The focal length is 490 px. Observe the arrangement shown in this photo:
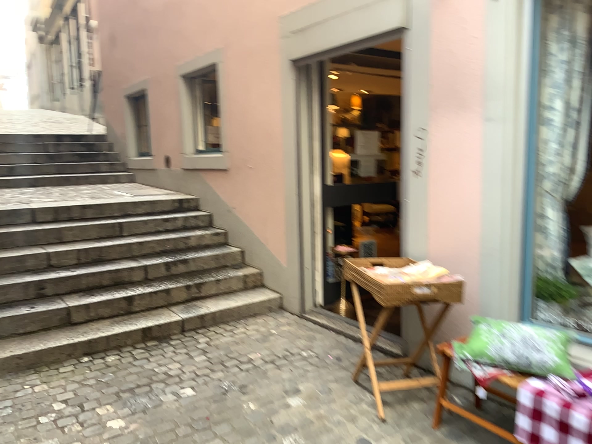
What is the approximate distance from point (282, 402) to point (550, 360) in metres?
1.43

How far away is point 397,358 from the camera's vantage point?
11.0ft

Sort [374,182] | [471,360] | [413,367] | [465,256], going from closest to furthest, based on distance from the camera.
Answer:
[471,360] < [465,256] < [413,367] < [374,182]

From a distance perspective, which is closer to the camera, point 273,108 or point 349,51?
point 349,51

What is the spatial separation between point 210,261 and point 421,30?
2823 mm

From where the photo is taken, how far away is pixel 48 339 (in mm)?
3508

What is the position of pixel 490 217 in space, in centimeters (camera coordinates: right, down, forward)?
(109, -3, 271)

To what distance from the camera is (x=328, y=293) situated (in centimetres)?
431

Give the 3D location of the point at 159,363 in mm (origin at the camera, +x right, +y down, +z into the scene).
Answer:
(-904, 969, 3395)

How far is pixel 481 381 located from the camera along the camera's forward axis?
7.46 feet

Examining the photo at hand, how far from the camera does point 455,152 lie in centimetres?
293

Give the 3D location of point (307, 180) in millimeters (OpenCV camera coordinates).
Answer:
(140, -356, 4195)

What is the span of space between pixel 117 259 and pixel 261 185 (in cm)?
151

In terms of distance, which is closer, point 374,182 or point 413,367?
point 413,367

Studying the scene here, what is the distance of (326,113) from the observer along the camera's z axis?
4137mm

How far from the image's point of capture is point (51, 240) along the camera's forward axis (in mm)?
4648

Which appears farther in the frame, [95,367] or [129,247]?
[129,247]

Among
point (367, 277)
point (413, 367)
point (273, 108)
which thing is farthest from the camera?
point (273, 108)

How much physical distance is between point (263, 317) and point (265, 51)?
237 centimetres

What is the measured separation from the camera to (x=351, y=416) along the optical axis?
269cm

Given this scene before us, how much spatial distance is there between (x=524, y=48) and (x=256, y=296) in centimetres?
283

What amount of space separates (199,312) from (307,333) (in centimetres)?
90

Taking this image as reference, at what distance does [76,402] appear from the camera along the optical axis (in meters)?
2.83
